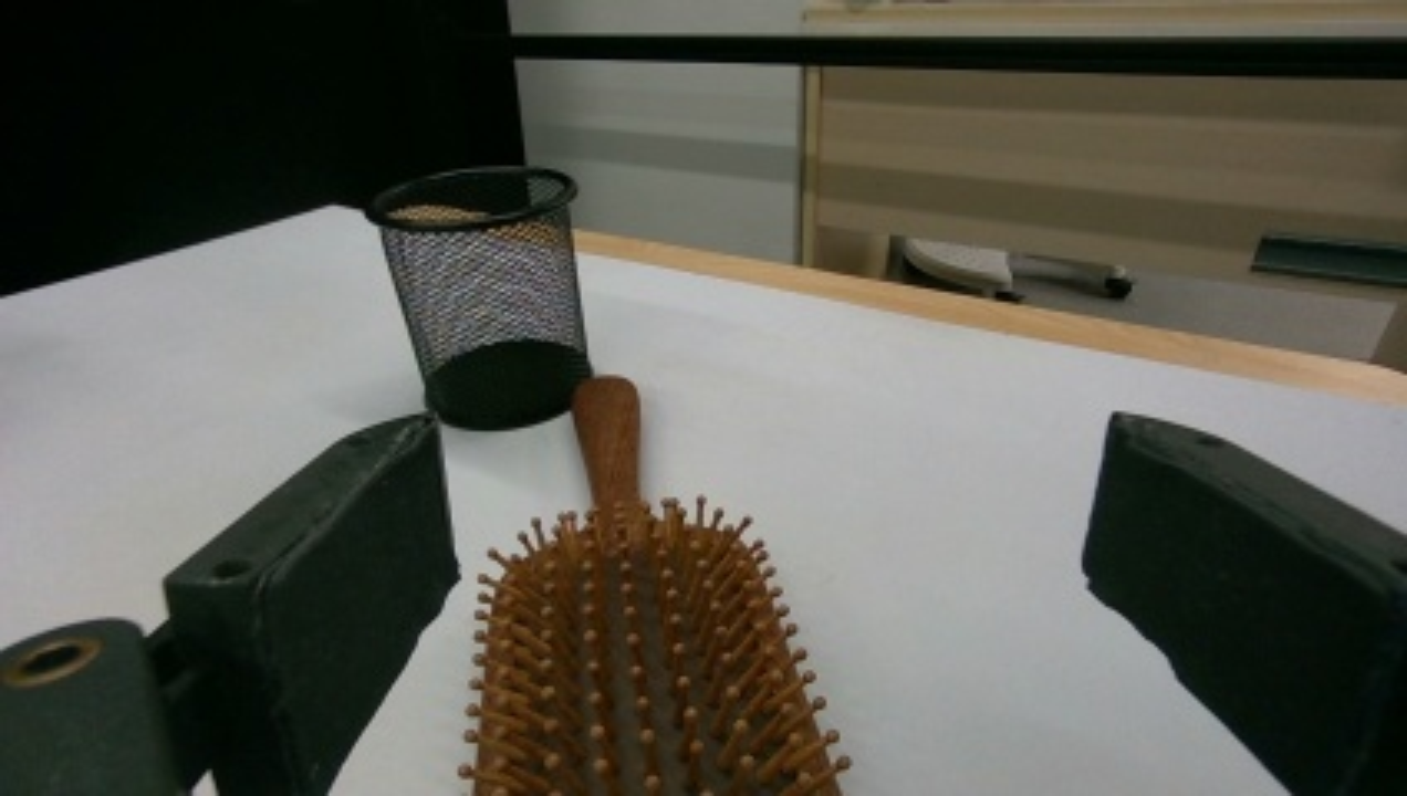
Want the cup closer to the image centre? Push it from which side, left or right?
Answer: left
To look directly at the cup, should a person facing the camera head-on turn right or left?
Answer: right
